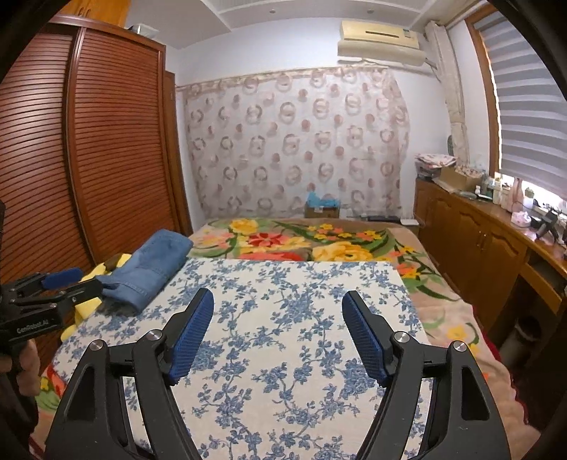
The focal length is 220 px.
### What's the camera depth reading for the spot at x=158, y=102? Round it. Use a full sentence.
From the lens, the spot at x=158, y=102 is about 107 cm away.

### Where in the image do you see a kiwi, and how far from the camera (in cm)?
The camera can't see the kiwi from here.

### Compute the depth of the pants in camera coordinates. Round it. Use a full sentence.
Relative to the camera, the pants sit at a depth of 45 cm.

